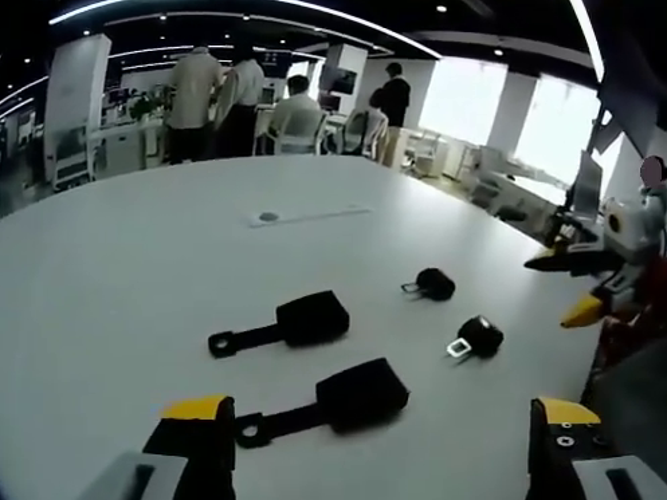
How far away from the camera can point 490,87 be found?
3.52 meters

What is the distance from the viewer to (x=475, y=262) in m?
0.49

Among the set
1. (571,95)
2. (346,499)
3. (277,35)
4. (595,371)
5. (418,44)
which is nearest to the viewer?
(346,499)

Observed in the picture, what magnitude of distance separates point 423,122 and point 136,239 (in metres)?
5.24

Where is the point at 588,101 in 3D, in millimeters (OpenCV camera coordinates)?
(3402, -2208, 2335)

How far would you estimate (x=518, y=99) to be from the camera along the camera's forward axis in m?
3.21

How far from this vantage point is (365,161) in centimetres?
114.3

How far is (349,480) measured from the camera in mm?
163

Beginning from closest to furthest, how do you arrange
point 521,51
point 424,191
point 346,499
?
point 346,499 → point 424,191 → point 521,51

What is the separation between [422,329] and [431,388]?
87mm

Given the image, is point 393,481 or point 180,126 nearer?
point 393,481

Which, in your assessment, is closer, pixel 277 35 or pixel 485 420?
pixel 485 420

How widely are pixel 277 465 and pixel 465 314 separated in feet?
0.99

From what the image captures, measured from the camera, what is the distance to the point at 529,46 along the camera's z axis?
2.54 meters

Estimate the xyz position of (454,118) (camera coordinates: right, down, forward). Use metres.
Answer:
(1.960, -2.277, 4.144)

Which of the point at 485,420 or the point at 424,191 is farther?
the point at 424,191

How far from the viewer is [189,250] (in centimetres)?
41.3

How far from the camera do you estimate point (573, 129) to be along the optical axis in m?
2.64

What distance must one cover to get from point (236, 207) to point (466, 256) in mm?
473

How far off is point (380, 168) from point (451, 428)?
0.98 m

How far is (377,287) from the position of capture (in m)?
0.39

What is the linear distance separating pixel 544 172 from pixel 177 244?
433.0 centimetres

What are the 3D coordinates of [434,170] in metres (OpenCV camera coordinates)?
(1.548, -1.267, 4.154)
